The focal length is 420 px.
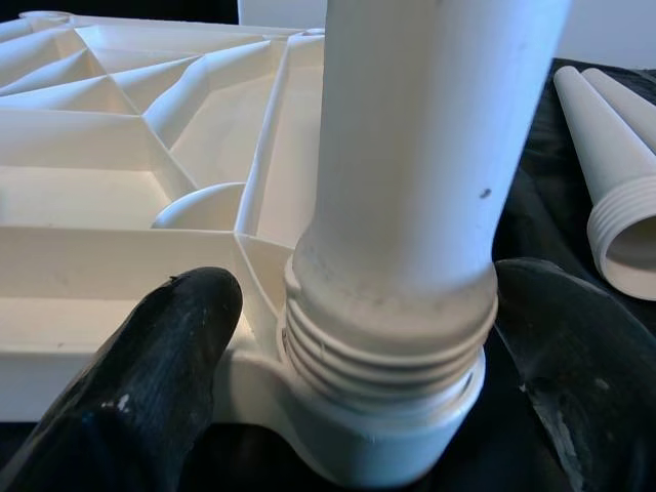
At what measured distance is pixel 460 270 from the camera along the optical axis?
0.063 meters

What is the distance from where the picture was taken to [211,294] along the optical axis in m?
0.077

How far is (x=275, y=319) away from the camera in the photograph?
0.337ft

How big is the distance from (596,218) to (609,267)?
0.071 feet

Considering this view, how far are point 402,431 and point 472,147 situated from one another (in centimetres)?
5.3

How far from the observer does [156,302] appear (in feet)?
0.233

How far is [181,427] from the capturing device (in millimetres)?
66

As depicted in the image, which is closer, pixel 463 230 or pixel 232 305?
pixel 463 230

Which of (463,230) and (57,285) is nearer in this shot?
(463,230)

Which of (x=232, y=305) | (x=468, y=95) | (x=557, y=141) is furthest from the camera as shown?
(x=557, y=141)

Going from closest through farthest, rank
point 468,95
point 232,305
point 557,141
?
1. point 468,95
2. point 232,305
3. point 557,141

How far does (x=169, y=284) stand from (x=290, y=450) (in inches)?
1.96

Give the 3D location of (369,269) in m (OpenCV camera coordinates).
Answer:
(0.006, 0.004, 0.062)

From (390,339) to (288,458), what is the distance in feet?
0.170

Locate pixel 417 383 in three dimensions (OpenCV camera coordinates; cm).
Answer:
(1.4, 2.3, 6.7)

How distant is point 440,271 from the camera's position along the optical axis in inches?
2.45

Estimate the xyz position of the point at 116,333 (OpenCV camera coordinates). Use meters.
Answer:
(-0.035, 0.015, 0.066)

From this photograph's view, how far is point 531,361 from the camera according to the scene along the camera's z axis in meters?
0.076

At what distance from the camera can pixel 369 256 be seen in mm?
62

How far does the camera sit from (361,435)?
7.5cm

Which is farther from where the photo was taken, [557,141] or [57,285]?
[557,141]
